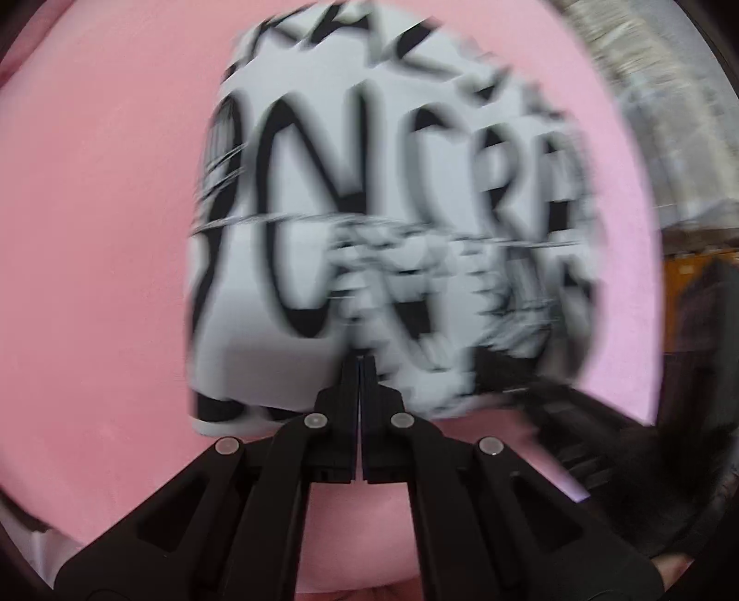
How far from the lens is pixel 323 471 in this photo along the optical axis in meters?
0.064

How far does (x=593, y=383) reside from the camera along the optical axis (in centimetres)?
26.5

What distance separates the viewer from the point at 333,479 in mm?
64
